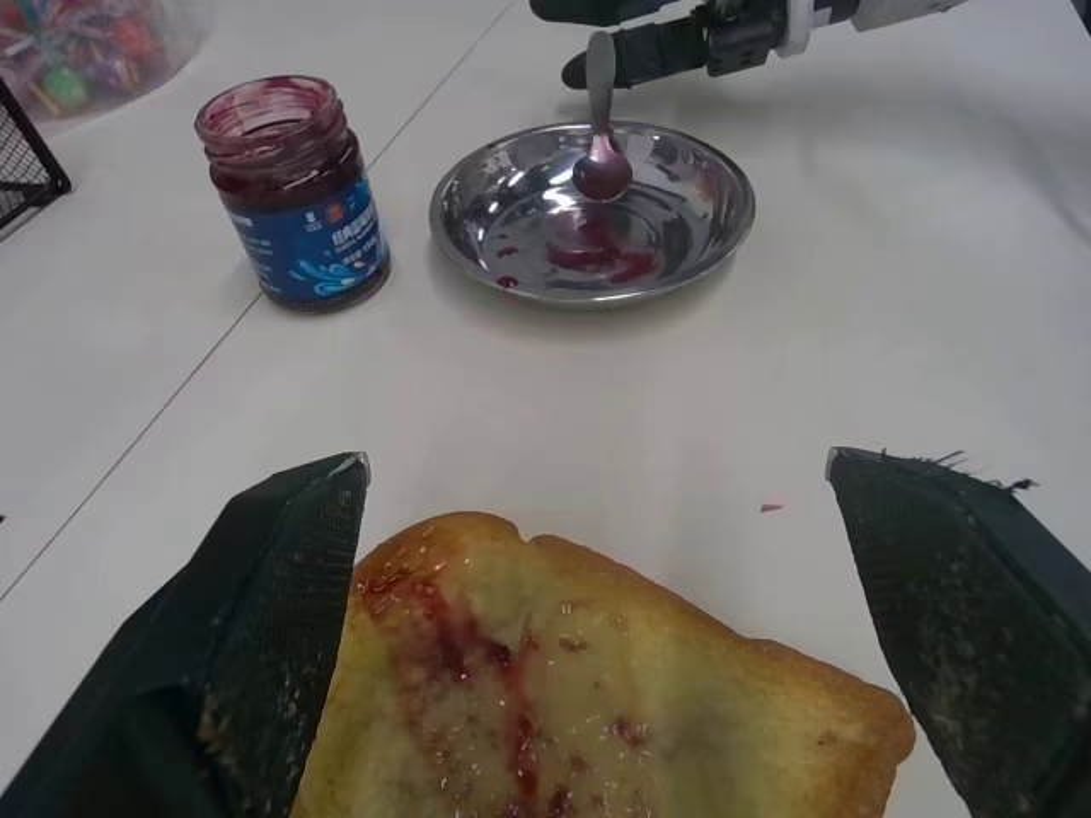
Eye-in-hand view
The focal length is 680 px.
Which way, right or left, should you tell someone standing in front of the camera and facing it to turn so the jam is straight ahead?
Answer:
right
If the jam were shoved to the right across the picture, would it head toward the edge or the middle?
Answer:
the middle
